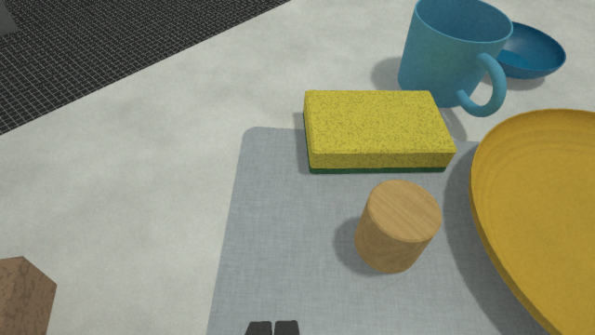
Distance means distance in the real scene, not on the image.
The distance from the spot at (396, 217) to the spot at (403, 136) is 89 mm.
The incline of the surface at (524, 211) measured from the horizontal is 0 degrees.
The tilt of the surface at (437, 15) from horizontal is 87 degrees.
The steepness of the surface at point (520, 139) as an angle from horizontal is 35 degrees.
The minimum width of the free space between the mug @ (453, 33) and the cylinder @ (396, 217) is 115 mm.
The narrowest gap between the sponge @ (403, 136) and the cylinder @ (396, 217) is 38 mm.
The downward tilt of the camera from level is 51 degrees.
